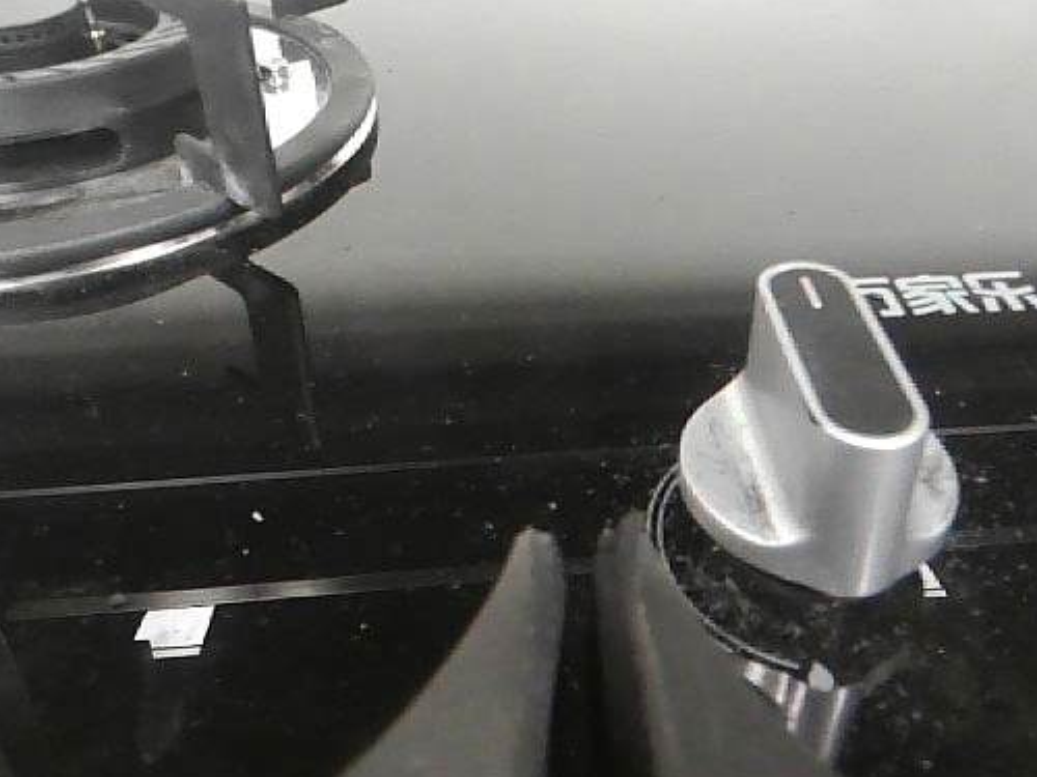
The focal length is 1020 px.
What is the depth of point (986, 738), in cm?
14.5
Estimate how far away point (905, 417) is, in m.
0.139
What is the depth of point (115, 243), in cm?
23.9
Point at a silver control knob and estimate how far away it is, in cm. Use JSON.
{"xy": [824, 436], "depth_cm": 13.9}
